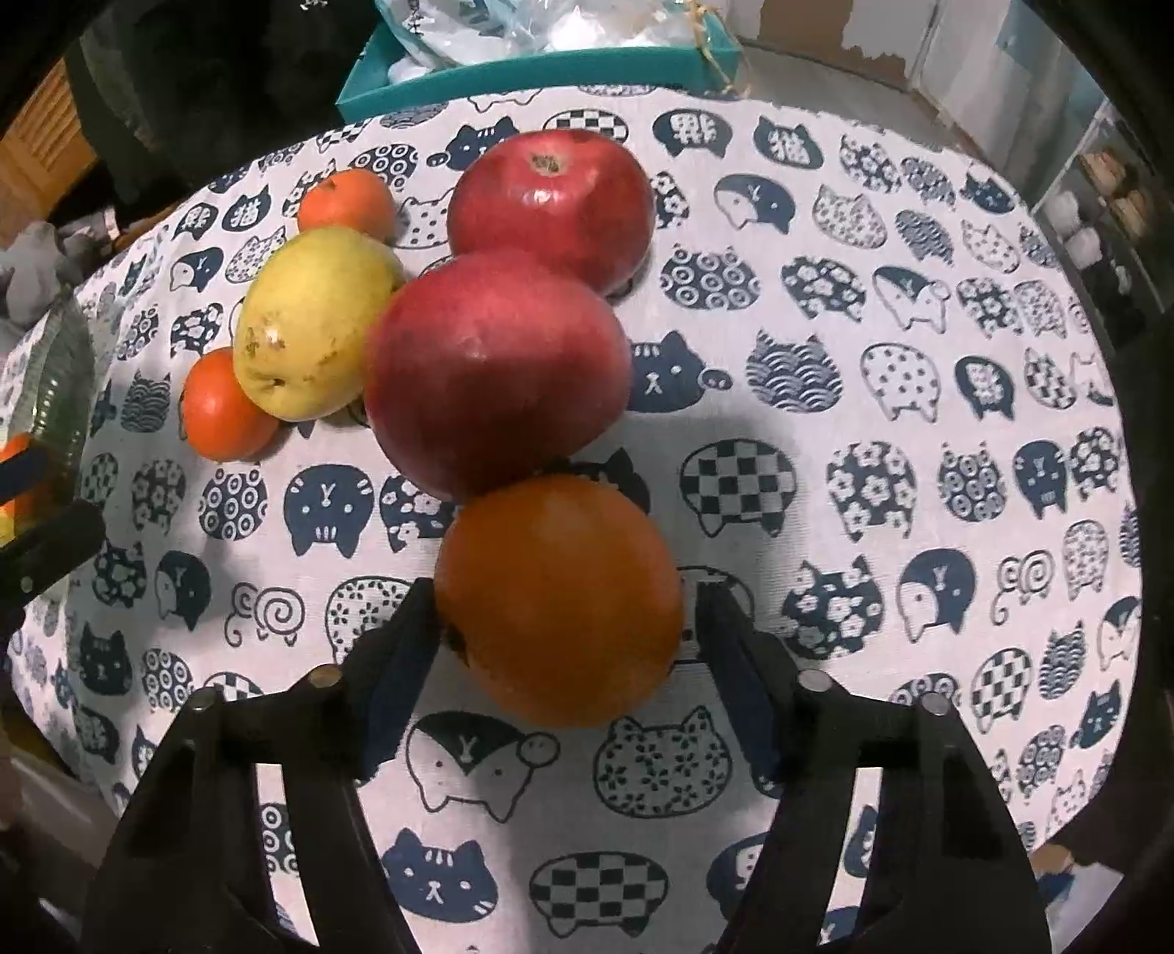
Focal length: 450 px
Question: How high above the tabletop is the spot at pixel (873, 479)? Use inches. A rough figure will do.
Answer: 0 inches

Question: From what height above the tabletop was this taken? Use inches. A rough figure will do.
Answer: 6 inches

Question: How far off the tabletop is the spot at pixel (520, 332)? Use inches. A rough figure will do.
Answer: 3 inches

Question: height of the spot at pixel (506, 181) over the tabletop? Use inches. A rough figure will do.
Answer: 2 inches

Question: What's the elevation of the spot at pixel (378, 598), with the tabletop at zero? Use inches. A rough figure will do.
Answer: 0 inches

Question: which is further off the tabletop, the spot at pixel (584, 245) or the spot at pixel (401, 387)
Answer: The spot at pixel (401, 387)

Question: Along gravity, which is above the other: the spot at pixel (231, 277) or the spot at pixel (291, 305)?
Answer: The spot at pixel (291, 305)

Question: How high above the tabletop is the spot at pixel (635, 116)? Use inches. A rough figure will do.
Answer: 1 inch

